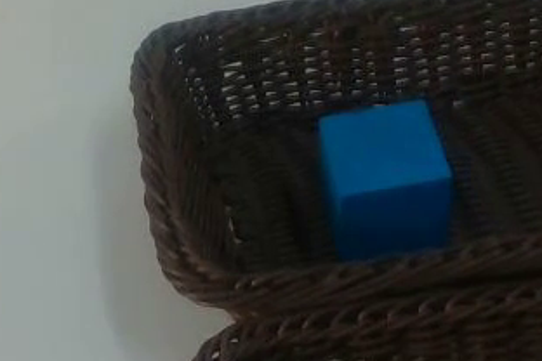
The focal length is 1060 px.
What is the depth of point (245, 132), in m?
0.56
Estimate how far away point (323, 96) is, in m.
0.56
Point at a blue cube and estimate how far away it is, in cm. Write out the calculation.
Location: (388, 172)
Edge pixels: (327, 190), (451, 170)
Apparent size = sqrt((451 - 327)^2 + (190 - 170)^2) = 126 px
True size: about 5.3 cm
Depth = focal length * true size / apparent size = 1060 * 5.3 / 126 = 44.6 cm
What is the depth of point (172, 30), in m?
0.54
